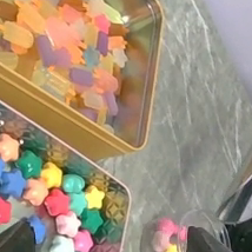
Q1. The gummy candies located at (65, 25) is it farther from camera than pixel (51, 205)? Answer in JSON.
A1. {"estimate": true}

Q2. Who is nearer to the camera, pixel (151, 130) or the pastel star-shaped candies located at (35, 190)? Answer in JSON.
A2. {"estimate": "pastel star-shaped candies located at (35, 190)"}

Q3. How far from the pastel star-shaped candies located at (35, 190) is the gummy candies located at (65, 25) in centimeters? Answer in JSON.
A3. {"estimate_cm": 16.8}

